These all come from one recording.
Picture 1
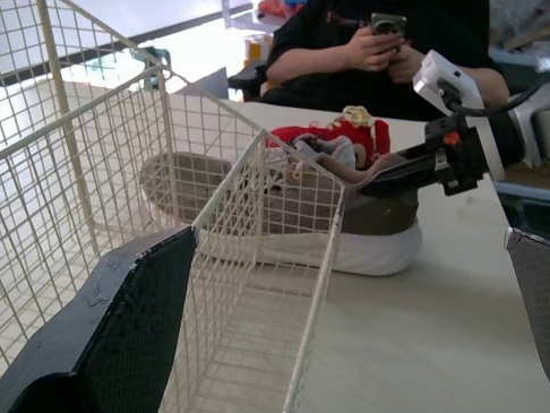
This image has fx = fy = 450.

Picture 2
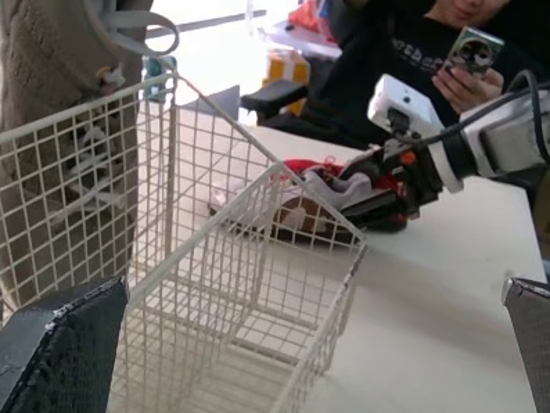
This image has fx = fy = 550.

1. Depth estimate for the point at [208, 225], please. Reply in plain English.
The camera is 252 mm from the point at [208, 225].
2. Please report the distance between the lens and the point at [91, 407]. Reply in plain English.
78 mm or so.
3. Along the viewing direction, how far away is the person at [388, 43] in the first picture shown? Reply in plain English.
899 mm, roughly.
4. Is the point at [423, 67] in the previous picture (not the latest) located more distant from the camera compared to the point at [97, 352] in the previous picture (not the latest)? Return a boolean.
True
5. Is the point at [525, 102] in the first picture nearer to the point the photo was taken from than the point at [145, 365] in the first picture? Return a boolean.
False
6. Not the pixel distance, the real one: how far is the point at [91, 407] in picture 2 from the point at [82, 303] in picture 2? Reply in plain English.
It's about 16 mm.
